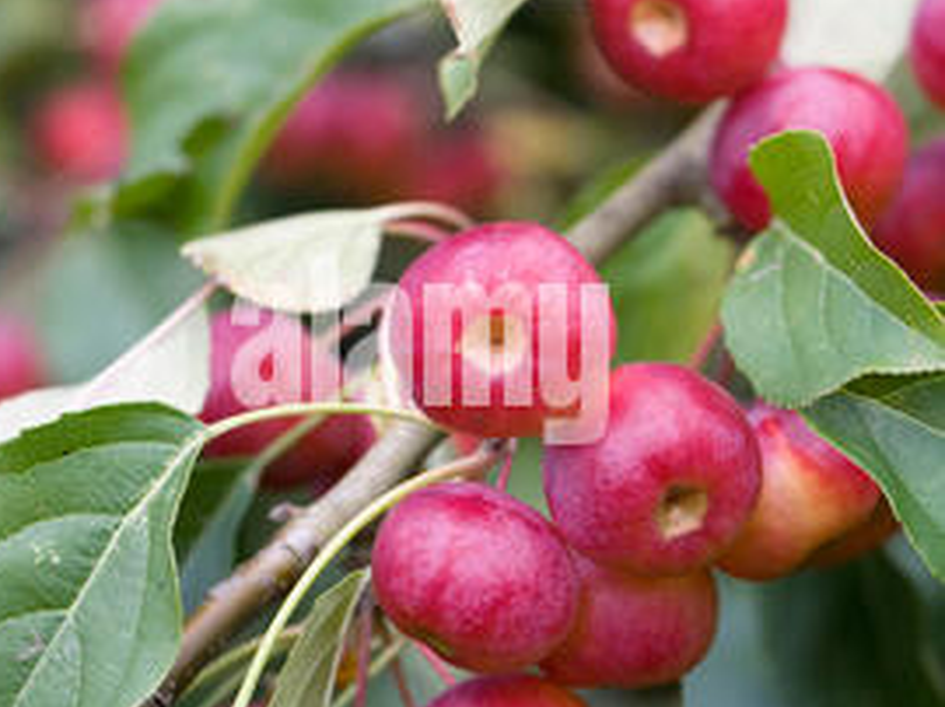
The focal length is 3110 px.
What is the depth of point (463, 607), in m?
0.427
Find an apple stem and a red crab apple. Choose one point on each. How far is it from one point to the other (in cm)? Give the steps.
Apple stem: at (362, 687), depth ≈ 46.6 cm
Red crab apple: at (502, 330), depth ≈ 43.3 cm
Gap in the image plane ≈ 5.6 cm
Depth gap = 46.6 − 43.3 = 3.3 cm
Distance = √(gap in the image plane² + depth gap²) = √(5.6² + 3.3²) = 6.5 cm
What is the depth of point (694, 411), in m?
0.436
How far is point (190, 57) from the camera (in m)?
0.597
